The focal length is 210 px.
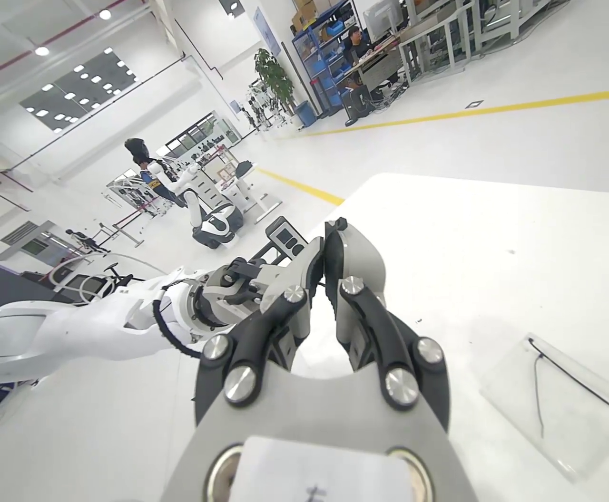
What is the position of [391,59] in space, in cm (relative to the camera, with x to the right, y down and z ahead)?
(113.0, -287.4, 347.2)

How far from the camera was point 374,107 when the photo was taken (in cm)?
361.3

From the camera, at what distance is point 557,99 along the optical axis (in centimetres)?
162.7

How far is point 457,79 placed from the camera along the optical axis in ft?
9.130

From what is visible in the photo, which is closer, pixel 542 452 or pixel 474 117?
pixel 542 452

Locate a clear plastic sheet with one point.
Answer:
[548, 394]

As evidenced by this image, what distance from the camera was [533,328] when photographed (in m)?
0.297

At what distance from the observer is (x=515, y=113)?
176.3cm

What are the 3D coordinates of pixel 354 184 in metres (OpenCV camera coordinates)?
(0.343, -0.542, 2.285)

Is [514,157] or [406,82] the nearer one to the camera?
[514,157]

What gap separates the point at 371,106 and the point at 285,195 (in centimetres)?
220.8

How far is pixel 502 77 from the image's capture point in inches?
88.27

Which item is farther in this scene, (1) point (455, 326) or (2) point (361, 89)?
(2) point (361, 89)

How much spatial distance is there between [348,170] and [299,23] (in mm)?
3837

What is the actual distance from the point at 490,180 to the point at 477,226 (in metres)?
1.311

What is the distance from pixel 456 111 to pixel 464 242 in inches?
99.15

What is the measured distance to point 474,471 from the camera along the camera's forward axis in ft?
0.792

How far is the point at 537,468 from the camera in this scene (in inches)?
8.67
